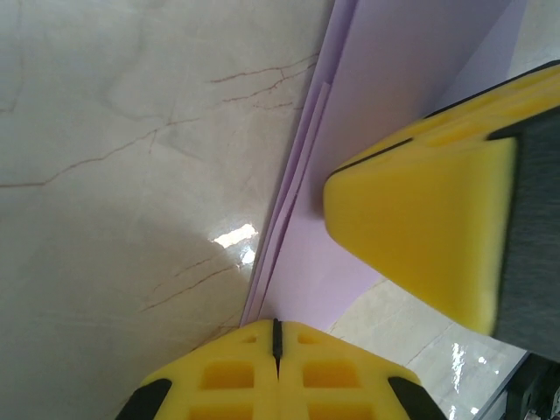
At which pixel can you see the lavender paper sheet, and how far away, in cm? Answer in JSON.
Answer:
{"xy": [394, 87], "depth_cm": 10.2}

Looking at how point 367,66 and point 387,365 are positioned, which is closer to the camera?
point 387,365

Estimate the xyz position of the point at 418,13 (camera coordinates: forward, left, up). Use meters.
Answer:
(0.101, -0.043, 0.059)

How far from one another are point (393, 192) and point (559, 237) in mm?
26

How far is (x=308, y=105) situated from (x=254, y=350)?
0.059 metres

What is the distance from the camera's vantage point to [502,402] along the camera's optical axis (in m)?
0.240

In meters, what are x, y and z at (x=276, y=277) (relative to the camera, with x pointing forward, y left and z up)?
(0.091, 0.000, -0.018)

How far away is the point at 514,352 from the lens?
23.0 centimetres

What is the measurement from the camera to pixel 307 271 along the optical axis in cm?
9.8

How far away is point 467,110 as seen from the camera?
0.082 meters

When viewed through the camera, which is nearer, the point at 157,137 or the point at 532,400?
the point at 157,137

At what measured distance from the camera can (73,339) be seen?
6.5cm

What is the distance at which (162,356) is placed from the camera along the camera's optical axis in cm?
7.7

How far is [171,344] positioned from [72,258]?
30 millimetres

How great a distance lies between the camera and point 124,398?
0.074 meters

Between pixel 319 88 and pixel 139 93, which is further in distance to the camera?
pixel 319 88

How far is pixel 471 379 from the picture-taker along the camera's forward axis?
0.193 metres

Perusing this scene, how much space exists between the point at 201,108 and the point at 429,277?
0.182ft
